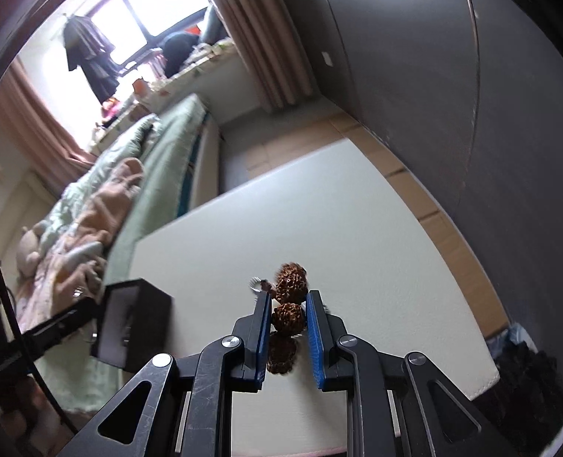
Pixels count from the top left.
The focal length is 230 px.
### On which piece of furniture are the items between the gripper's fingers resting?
On the white table

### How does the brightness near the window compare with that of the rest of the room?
The window area is much brighter than the rest of the room.

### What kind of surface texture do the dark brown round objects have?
Rough and bumpy

### From the camera, how far is the brown beads near <288, 317>? In centimeters, please.
Roughly 11.2 cm from the viewpoint.

### Find the distance between the spot at <473, 274> and the camera. In centimeters, please.
That's 49.8 cm.

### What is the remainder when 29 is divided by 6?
Five

